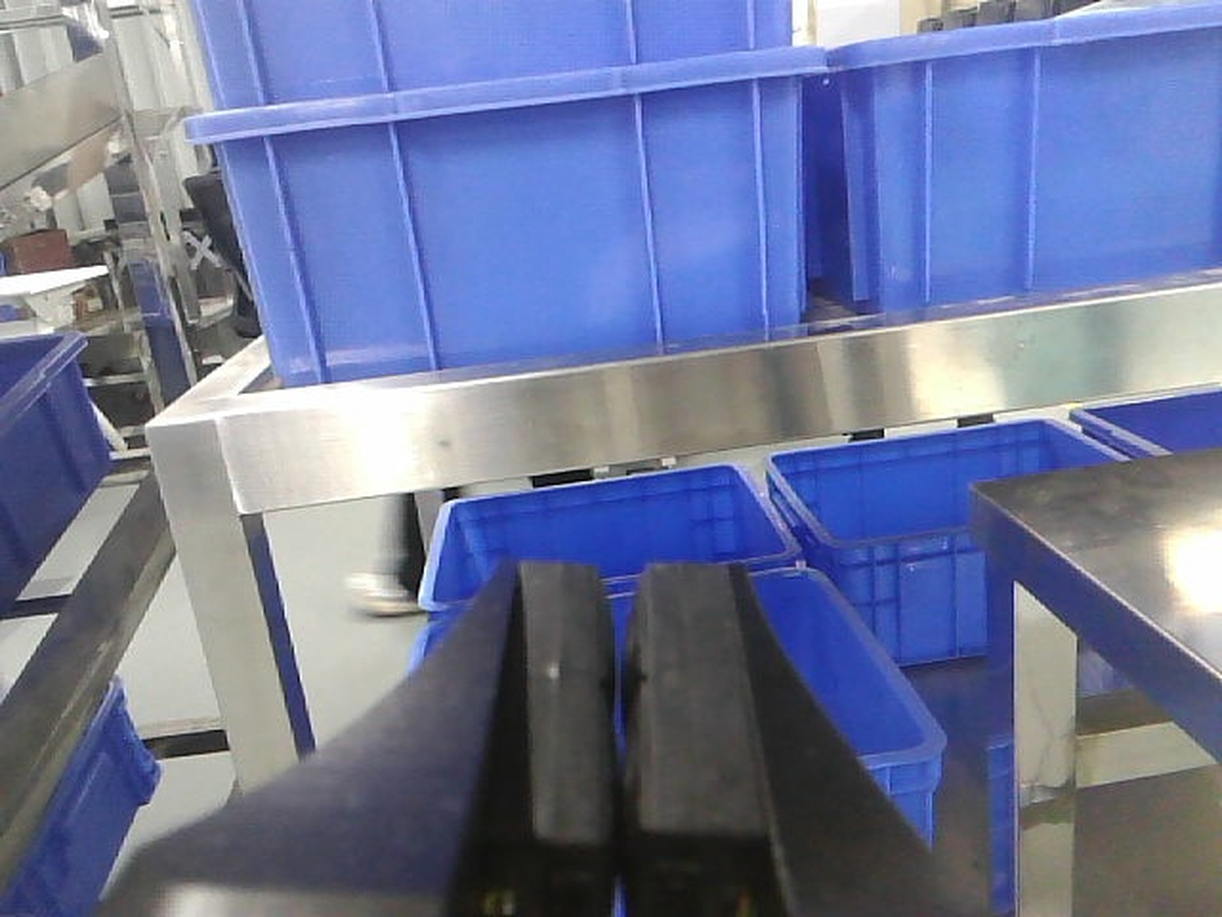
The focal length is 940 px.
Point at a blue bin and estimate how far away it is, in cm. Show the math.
Pixel: (592, 211)
Opposite edges: (248, 253), (798, 190)
Apparent size = sqrt((798 - 248)^2 + (253 - 190)^2) = 554 px
True size ≈ 32.0 cm
Distance = focal length * true size / apparent size = 940 * 32.0 / 554 = 54.3 cm
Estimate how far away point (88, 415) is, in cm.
107.2
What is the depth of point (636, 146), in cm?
53.4
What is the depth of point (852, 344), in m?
0.525
